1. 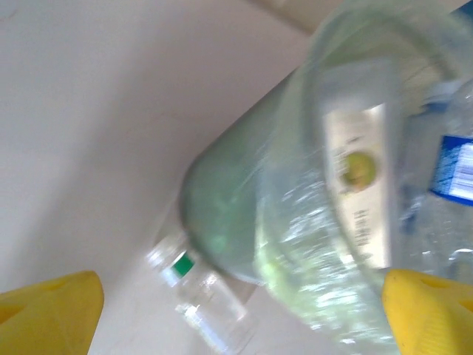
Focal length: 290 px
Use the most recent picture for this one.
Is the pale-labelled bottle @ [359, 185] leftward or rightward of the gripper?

right

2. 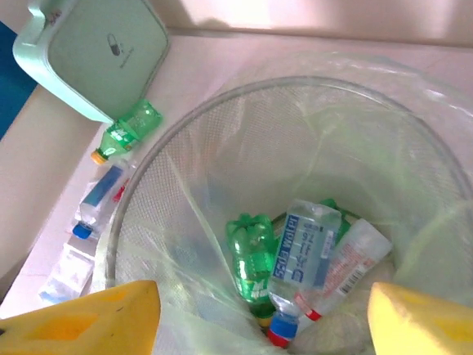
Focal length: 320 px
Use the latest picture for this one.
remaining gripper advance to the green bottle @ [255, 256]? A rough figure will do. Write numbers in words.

twenty-five centimetres

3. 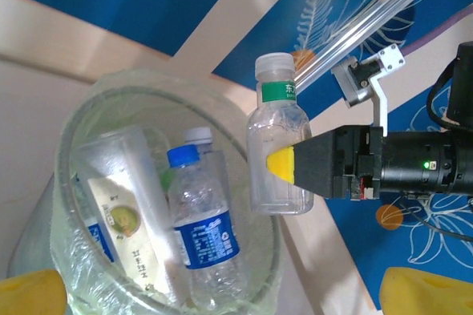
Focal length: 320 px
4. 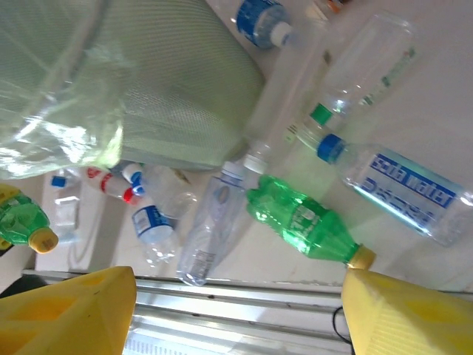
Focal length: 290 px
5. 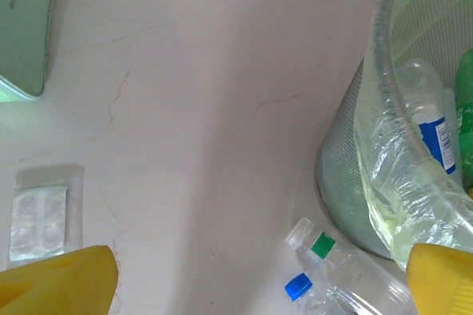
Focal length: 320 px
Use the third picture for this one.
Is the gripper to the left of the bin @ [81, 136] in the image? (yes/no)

no

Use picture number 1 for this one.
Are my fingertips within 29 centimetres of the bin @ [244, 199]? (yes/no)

yes

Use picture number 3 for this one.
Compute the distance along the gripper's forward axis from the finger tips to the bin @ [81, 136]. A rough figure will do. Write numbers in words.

nineteen centimetres

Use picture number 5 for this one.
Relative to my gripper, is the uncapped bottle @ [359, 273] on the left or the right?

right

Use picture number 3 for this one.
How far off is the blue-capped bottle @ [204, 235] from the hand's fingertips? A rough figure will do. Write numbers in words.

nineteen centimetres

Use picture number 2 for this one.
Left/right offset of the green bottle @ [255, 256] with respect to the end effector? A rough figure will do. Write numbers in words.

left by one centimetre

